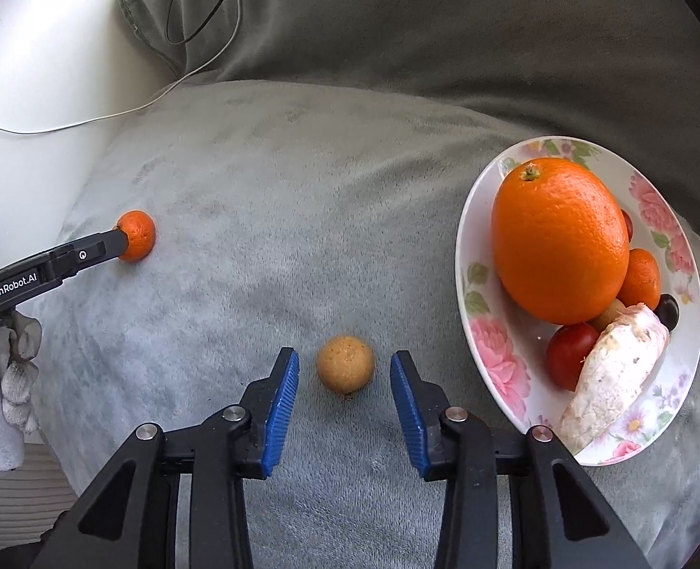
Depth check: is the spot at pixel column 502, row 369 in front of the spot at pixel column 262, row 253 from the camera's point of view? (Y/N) Y
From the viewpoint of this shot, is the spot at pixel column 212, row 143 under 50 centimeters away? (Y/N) Y
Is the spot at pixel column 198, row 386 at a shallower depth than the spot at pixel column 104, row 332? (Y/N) Y
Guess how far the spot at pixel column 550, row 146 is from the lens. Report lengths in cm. 13.0
